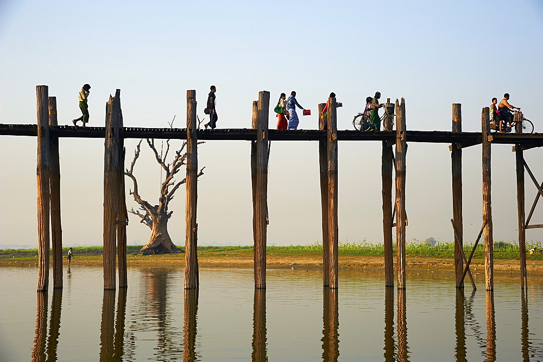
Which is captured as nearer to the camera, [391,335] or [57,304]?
[391,335]

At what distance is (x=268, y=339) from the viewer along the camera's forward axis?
13.1 meters

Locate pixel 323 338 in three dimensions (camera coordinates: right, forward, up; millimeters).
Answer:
(1060, 13195, -3230)

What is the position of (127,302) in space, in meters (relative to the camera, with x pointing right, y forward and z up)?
(-4.18, 18.78, -3.54)

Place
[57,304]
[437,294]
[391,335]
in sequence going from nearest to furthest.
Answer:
1. [391,335]
2. [57,304]
3. [437,294]

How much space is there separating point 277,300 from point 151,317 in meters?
4.96

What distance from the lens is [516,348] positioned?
12.2 meters

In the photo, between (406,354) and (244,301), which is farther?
(244,301)

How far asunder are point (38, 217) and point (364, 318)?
10679 millimetres

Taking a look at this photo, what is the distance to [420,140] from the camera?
73.4 feet

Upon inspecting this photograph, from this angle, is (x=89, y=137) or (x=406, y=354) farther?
(x=89, y=137)

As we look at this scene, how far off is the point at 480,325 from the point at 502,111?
10.1 meters

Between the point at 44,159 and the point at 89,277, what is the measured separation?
10680 mm

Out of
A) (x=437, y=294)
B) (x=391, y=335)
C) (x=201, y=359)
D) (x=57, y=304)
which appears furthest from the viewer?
(x=437, y=294)

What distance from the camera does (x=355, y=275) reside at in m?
30.1

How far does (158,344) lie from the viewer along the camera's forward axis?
1214 centimetres

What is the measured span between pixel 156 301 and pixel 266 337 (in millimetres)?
6775

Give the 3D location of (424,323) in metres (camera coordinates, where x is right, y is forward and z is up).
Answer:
(3.64, 15.35, -3.38)

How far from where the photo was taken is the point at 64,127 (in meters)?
20.7

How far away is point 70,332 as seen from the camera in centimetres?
1348

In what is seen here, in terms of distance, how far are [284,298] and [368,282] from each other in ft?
23.2

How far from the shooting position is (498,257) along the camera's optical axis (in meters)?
34.6

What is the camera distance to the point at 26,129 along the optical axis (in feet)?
67.6
